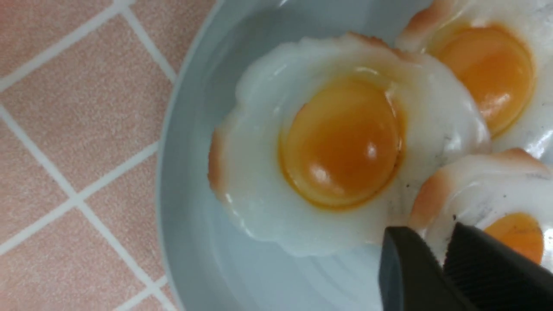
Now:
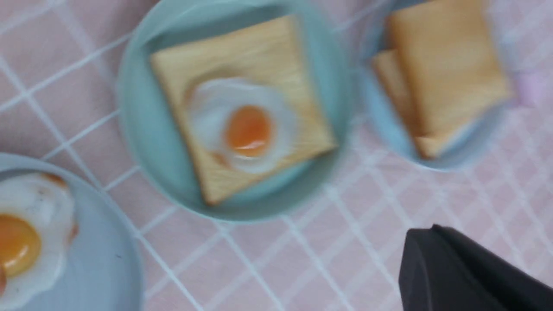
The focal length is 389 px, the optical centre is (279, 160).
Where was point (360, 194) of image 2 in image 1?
out of view
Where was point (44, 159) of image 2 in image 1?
out of view
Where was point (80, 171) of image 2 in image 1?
out of view
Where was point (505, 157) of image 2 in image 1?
out of view
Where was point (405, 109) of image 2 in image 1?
out of view
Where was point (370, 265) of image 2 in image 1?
out of view
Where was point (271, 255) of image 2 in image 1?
out of view
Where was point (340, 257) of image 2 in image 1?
out of view
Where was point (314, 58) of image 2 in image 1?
out of view
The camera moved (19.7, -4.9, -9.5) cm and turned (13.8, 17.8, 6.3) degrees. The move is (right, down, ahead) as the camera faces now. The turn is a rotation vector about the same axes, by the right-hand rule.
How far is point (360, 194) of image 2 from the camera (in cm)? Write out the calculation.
Same point in image 1: out of view, so can't triangulate
Depth ≈ 39.9 cm
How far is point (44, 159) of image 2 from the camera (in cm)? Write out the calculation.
Same point in image 1: out of view, so can't triangulate
Depth ≈ 27.9 cm
